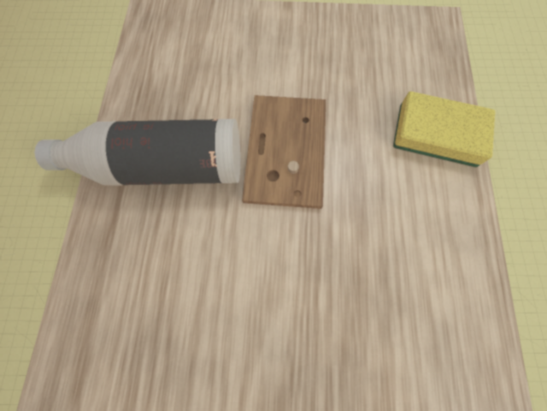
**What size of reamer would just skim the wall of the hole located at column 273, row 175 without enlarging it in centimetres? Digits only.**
1.3

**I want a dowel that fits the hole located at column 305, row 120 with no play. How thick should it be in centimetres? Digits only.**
0.8

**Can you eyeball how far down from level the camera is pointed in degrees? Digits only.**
72

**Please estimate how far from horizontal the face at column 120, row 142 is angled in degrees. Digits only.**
9

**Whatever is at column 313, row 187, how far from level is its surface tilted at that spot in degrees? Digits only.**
0

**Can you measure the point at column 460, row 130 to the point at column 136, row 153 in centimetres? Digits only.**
31.6

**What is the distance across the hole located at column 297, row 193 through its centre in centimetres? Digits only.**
0.8

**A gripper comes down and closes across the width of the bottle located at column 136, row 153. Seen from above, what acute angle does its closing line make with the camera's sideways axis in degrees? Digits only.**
89

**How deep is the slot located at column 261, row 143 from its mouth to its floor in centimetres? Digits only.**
0.6

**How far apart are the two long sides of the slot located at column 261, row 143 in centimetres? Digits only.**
0.6

